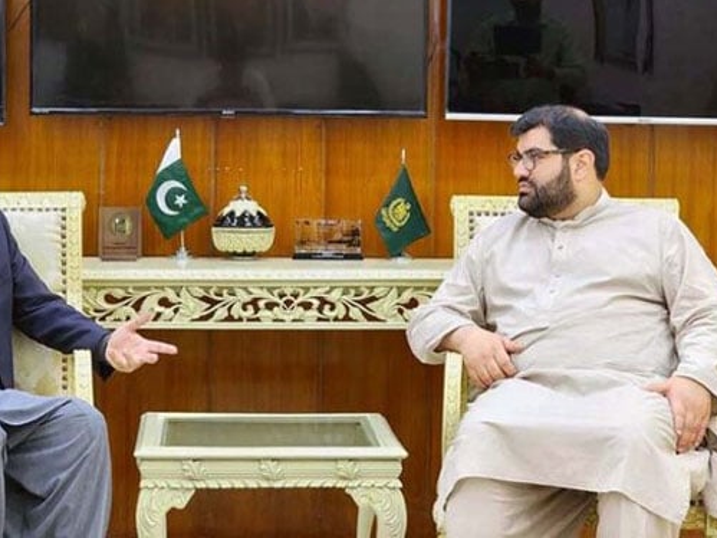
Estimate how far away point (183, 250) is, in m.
3.453
